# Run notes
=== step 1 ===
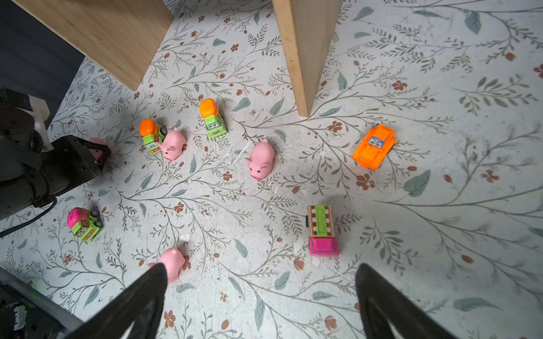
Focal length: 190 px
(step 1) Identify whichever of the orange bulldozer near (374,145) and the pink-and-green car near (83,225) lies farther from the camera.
The pink-and-green car

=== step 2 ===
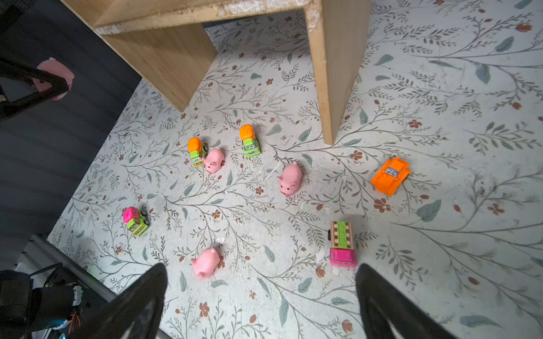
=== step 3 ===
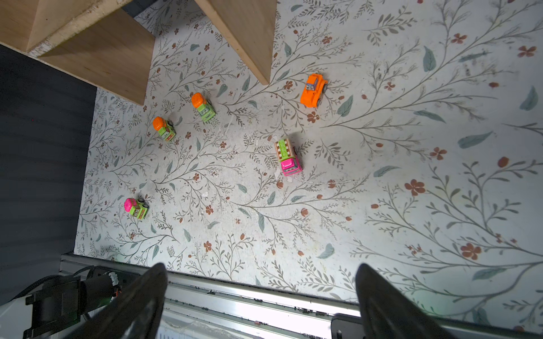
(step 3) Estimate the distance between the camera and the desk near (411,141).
24.6 cm

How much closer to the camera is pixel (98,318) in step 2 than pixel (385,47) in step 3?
21.6 cm

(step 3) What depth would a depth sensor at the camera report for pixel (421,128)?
24.3 cm

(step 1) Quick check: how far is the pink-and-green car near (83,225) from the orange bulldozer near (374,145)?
43.5 cm

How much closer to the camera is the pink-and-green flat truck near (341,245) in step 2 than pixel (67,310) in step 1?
7.4 cm

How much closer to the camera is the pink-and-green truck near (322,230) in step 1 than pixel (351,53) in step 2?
7.2 cm

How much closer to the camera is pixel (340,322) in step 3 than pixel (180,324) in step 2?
4.5 cm

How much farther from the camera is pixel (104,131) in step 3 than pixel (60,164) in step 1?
32.9 cm

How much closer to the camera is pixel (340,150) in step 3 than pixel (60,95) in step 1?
28.8 cm

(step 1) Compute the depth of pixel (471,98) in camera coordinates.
21.1 cm

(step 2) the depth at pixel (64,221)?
49.8 cm

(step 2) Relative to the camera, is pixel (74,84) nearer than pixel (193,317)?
No

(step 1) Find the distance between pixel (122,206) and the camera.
32.7 cm

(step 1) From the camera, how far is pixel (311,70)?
22.5 cm

